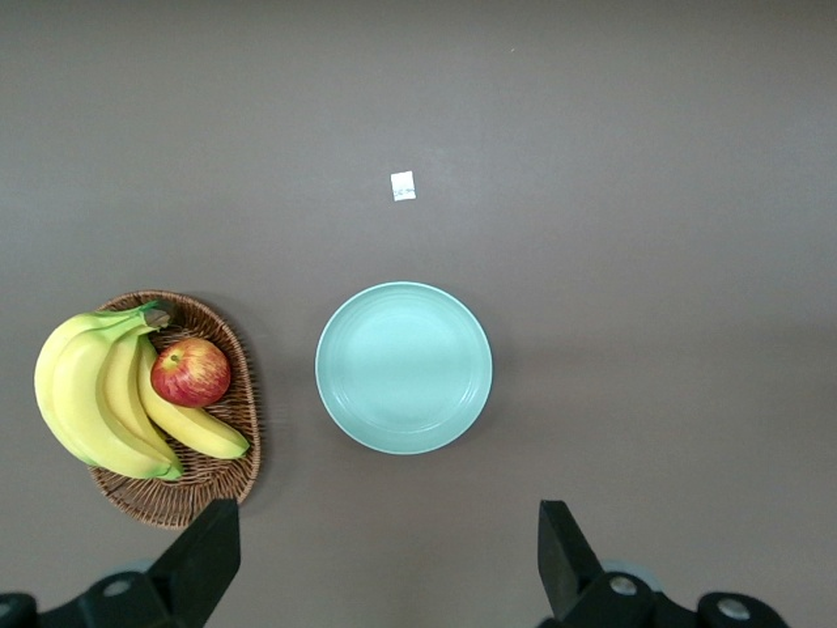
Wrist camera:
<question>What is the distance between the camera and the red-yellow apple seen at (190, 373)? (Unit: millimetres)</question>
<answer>Depth: 521 millimetres.</answer>
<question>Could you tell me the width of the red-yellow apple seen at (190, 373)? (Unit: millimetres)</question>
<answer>Around 73 millimetres across.</answer>
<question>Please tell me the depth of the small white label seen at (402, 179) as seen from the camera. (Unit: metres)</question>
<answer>Maybe 0.563 metres.</answer>
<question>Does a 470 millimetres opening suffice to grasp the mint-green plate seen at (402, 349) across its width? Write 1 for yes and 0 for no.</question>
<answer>1</answer>
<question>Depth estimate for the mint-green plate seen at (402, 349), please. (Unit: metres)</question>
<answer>Somewhere near 0.585 metres.</answer>
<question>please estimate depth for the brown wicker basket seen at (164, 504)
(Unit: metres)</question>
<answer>Estimated at 0.601 metres.</answer>
